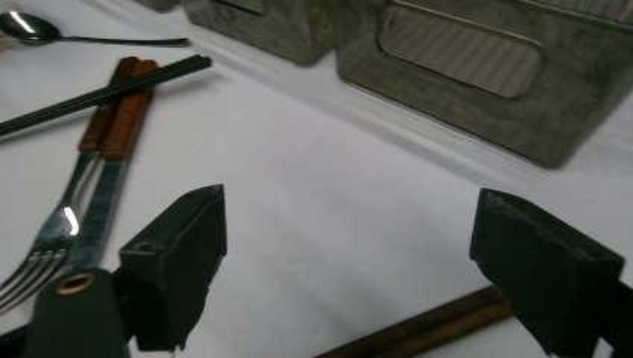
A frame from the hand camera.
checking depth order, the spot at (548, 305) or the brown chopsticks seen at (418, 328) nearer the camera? the spot at (548, 305)
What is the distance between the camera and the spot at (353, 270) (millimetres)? 146 mm
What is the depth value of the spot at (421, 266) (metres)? 0.144 m
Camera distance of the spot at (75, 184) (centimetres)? 18.5 cm
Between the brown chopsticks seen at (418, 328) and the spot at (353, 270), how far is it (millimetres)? 35 mm
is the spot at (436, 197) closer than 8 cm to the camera no
